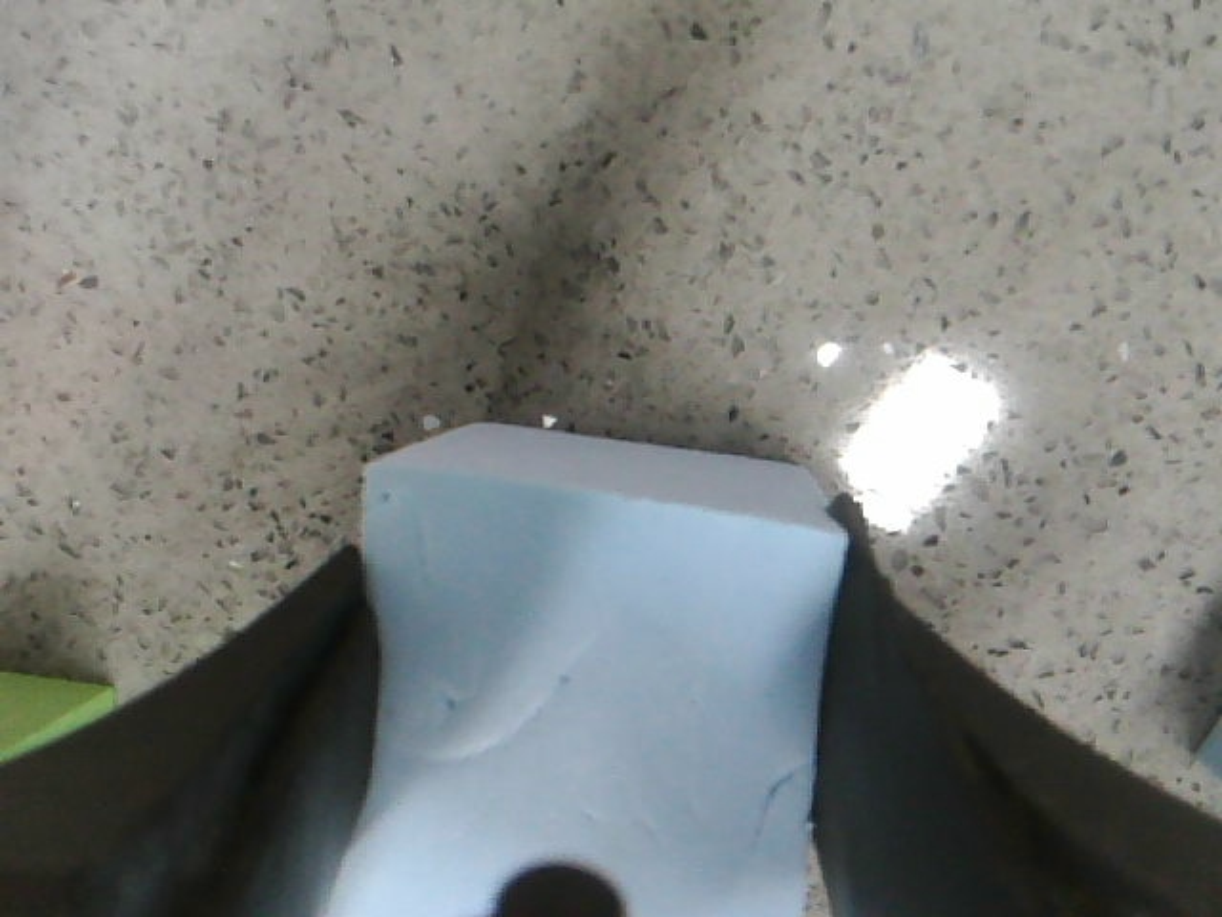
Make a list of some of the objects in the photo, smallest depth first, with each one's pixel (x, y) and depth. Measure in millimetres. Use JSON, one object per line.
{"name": "blue block", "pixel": [602, 656], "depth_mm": 108}
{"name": "green block", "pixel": [35, 711], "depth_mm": 165}

